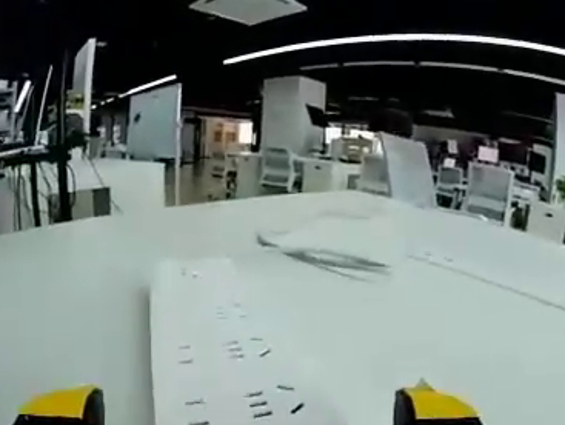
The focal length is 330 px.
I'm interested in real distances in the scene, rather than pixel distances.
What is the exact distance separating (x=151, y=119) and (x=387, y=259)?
2.59 m

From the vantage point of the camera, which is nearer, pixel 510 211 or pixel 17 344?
pixel 17 344

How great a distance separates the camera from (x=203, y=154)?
5192 millimetres

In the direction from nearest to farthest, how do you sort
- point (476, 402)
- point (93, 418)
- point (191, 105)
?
point (93, 418) → point (476, 402) → point (191, 105)

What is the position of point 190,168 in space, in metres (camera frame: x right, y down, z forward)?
(-1.517, -0.748, 5.217)

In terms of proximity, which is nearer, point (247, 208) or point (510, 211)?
point (247, 208)

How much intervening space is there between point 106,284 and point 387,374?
0.26m

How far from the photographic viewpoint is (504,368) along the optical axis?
18.8cm

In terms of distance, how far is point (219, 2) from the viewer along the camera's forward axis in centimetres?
289.2

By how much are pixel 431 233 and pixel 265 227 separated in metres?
0.35

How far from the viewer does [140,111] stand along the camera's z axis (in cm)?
267.5

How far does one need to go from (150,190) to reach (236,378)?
208.4cm

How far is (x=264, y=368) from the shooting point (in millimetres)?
130

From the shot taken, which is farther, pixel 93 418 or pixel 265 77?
pixel 265 77

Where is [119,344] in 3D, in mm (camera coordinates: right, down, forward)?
(-110, 88, 187)

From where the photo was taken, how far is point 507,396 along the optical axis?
156 millimetres

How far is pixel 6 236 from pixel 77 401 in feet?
1.55

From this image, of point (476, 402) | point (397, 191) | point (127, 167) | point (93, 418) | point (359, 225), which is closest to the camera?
point (93, 418)

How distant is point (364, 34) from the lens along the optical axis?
3.80m

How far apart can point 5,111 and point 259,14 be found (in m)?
3.57

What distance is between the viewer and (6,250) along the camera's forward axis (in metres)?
0.32

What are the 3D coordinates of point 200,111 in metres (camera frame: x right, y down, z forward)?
(-1.311, -1.696, 5.092)

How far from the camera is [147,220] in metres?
0.52
